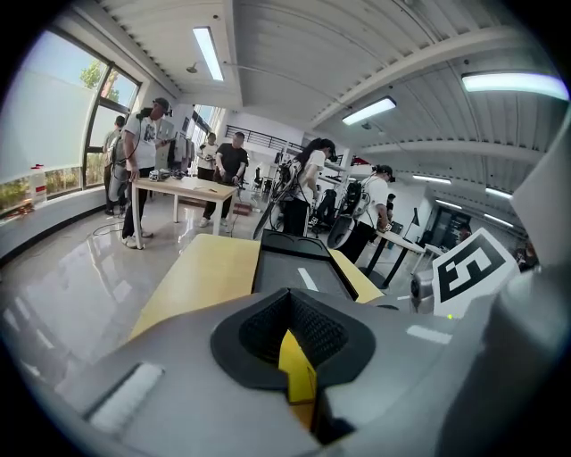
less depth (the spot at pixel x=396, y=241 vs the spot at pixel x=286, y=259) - the spot at pixel x=286, y=259
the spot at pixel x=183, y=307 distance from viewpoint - 34.3 centimeters
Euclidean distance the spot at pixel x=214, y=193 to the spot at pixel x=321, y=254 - 193.5 centimeters
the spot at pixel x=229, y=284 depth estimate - 52.3 centimeters
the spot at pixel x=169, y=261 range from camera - 211.3 centimeters
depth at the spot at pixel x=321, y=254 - 66.7 centimeters
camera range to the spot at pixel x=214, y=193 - 191.4 centimeters
